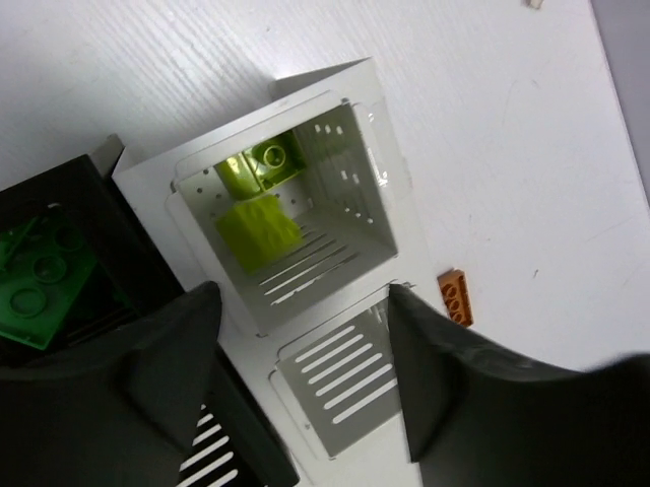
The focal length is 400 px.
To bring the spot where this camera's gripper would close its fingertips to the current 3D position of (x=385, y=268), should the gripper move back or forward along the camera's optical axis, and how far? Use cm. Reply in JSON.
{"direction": "forward", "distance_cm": 3.8}

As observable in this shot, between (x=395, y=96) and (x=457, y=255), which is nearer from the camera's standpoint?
(x=395, y=96)

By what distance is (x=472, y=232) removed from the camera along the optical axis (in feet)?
1.241

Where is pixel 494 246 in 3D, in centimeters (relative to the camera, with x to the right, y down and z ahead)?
(17.6, -0.1, 39.5)

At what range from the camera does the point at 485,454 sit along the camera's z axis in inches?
2.55

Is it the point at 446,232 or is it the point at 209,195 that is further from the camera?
the point at 446,232

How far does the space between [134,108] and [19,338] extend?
0.147m

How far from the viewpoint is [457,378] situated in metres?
0.073

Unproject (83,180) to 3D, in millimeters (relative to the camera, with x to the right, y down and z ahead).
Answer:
(-77, -22, 130)

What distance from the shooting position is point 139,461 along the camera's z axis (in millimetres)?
84

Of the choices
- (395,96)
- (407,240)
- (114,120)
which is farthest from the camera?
(395,96)

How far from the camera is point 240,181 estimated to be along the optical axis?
236mm

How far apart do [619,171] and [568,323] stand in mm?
185

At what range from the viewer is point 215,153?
0.470 feet

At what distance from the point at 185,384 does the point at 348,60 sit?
25.1cm

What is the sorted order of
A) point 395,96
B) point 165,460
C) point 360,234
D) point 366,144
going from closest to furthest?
1. point 165,460
2. point 366,144
3. point 360,234
4. point 395,96

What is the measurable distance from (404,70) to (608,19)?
20.9 centimetres

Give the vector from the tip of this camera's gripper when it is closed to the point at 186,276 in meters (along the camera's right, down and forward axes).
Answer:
(-0.045, -0.006, 0.003)

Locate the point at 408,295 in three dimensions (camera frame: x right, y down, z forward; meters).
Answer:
(0.029, 0.015, 0.126)

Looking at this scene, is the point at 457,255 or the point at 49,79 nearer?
the point at 49,79

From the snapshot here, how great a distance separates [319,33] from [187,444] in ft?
0.851

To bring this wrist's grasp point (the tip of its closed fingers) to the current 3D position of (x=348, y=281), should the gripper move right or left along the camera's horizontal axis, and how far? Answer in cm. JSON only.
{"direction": "right", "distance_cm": 2.0}

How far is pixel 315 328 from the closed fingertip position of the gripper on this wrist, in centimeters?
3.9

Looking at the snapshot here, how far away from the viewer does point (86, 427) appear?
0.065 meters

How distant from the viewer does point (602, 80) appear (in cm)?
38.3

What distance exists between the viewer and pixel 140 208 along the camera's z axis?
14.0 cm

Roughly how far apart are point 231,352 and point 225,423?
3.7 cm
